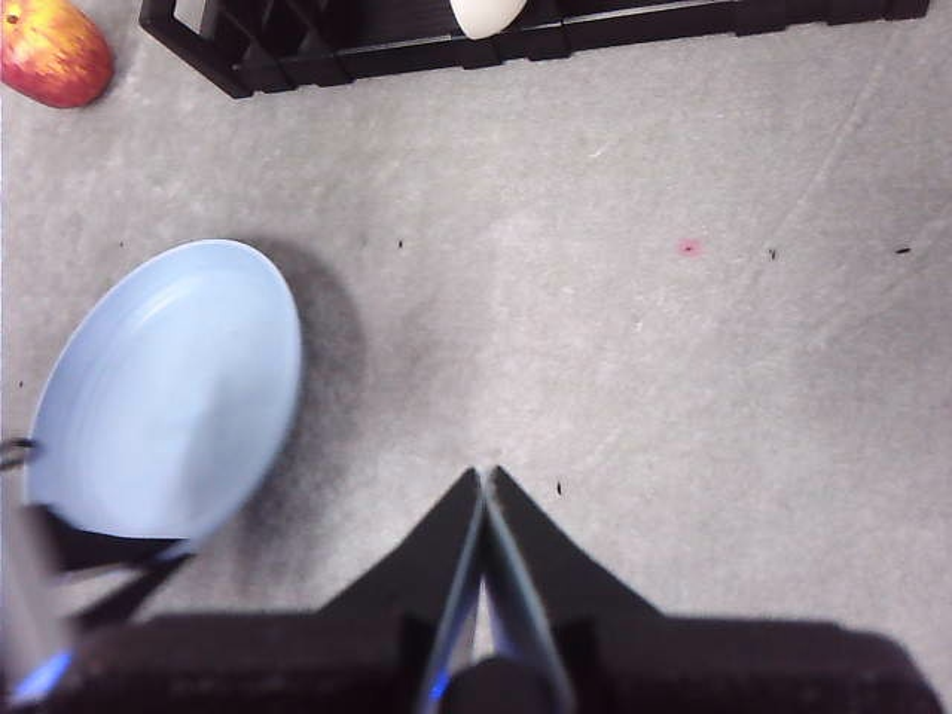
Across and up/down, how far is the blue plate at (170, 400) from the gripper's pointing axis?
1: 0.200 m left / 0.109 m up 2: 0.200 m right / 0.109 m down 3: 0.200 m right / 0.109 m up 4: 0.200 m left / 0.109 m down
4

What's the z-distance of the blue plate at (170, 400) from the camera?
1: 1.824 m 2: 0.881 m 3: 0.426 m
3

